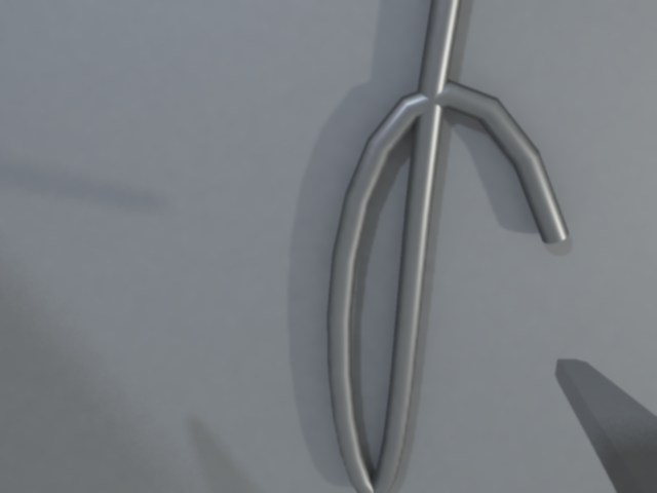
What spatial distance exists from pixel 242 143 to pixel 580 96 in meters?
0.07

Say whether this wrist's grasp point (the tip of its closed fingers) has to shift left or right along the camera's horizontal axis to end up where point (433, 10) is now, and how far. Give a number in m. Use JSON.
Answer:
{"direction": "right", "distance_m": 0.030}

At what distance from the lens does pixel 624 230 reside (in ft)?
0.47

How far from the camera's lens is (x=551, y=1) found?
0.12 metres

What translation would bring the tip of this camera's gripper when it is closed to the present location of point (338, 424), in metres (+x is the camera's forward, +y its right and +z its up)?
(0.048, 0.012, -0.024)

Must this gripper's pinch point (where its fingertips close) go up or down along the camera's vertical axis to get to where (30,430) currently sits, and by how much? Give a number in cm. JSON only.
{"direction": "down", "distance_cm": 2.8}

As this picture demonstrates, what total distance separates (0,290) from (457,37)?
12.1 centimetres

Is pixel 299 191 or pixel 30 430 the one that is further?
pixel 30 430

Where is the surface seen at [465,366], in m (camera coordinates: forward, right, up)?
(0.158, 0.034, -0.030)

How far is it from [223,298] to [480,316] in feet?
0.20

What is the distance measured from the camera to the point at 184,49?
13.1 centimetres

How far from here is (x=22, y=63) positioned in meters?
0.13

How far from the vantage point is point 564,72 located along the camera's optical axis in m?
0.13

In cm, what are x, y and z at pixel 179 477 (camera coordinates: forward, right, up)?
(17.5, -4.1, -6.4)

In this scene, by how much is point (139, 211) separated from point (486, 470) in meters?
0.11

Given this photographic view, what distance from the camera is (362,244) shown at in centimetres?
14.6

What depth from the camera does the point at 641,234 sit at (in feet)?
0.47

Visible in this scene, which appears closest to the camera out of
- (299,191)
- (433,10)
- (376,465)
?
(433,10)

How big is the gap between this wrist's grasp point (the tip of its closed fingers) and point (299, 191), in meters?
0.04

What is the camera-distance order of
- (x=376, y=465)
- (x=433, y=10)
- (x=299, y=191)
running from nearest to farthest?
1. (x=433, y=10)
2. (x=299, y=191)
3. (x=376, y=465)

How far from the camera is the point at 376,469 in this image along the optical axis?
168 mm

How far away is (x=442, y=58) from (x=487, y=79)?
1.3 cm

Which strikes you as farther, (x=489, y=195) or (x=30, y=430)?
(x=30, y=430)

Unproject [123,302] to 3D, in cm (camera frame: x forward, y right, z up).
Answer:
(15.5, -5.0, -1.4)

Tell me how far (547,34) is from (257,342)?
0.10 metres

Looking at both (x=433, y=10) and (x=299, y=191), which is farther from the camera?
(x=299, y=191)

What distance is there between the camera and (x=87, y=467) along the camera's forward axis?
17.5 centimetres
